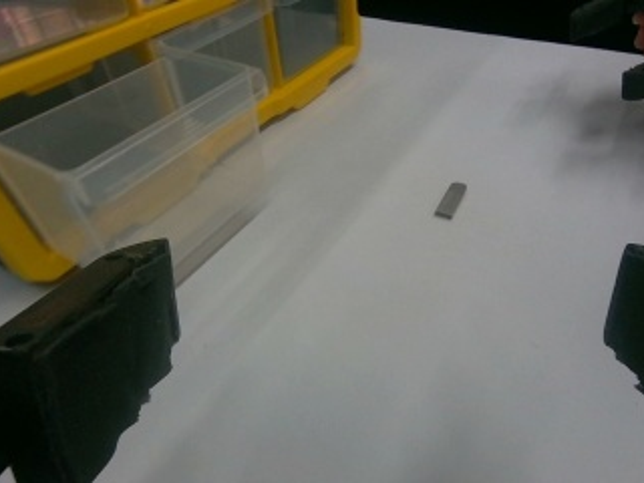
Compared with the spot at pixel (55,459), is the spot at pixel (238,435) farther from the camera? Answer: yes
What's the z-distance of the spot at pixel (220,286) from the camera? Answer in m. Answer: 0.267 m
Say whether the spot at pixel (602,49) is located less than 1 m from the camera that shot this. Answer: yes
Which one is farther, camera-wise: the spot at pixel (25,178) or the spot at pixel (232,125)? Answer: the spot at pixel (232,125)
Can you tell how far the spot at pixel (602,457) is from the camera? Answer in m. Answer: 0.175 m
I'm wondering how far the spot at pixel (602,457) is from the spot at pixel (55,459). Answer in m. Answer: 0.202 m
